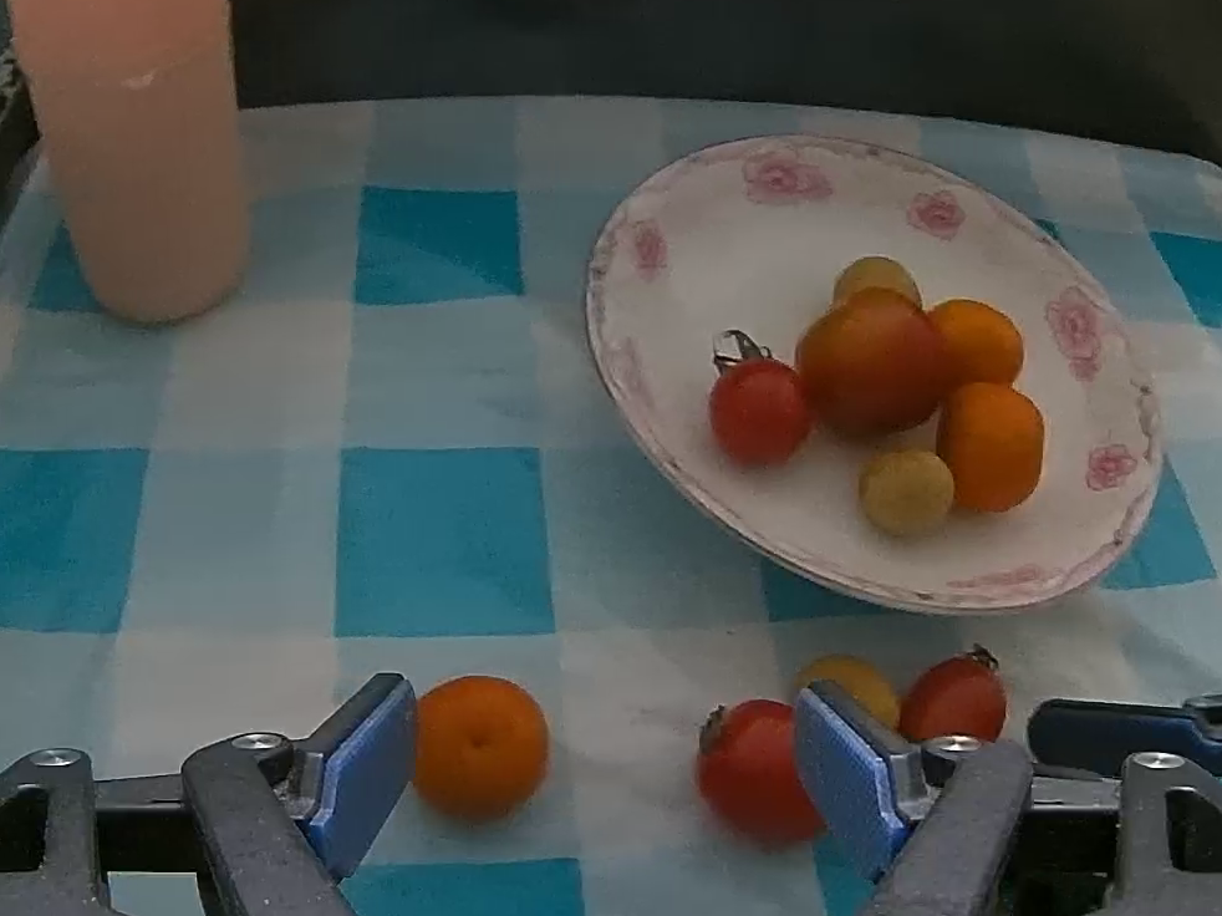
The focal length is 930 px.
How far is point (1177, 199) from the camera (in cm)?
37.9
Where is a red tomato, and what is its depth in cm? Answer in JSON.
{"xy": [749, 780], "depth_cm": 19.7}
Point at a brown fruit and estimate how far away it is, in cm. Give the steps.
Pixel: (874, 359)
Opposite edges: (841, 304), (903, 428)
Size in pixels = √((903 - 841)² + (428 - 304)²) = 139 px
Physical size ≈ 3.9 cm
Distance = focal length · physical size / size in pixels = 930 · 3.9 / 139 = 26.1 cm
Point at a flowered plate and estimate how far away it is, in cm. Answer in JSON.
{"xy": [742, 235], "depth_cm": 30.4}
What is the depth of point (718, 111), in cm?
35.5
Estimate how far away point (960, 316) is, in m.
0.27
